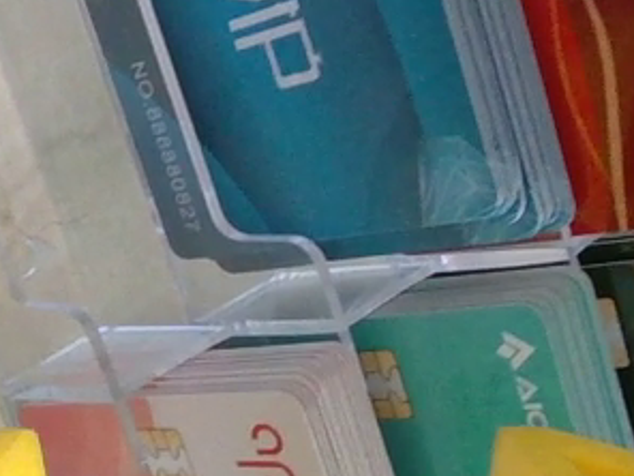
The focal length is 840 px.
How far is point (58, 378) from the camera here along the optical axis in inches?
5.61

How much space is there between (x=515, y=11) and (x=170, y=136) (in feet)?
0.181

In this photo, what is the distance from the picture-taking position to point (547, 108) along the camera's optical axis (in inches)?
4.52

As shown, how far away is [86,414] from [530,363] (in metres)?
0.070

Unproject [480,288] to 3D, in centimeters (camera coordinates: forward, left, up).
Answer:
(12.2, -2.3, -0.7)

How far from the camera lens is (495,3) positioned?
0.360 ft

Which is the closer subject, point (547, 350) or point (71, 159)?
point (547, 350)

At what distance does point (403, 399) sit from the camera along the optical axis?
0.424ft

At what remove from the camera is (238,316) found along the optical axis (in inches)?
5.24

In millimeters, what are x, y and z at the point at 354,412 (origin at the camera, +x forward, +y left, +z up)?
(123, -5, -25)

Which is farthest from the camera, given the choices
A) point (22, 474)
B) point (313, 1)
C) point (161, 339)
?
point (161, 339)

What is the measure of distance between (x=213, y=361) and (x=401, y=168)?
0.041 m

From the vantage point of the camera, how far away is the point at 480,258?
0.122 m

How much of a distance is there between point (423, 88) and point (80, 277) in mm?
74

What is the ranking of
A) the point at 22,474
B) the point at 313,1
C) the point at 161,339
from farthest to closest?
the point at 161,339 → the point at 313,1 → the point at 22,474

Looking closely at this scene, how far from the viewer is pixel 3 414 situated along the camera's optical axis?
5.57 inches

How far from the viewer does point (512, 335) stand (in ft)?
0.395

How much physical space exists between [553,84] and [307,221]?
0.040 metres

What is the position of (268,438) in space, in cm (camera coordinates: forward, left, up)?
(12.5, 0.7, -2.9)

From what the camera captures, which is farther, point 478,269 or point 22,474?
point 478,269

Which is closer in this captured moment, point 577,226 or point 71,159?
point 577,226

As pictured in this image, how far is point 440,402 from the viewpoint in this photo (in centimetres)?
12.7
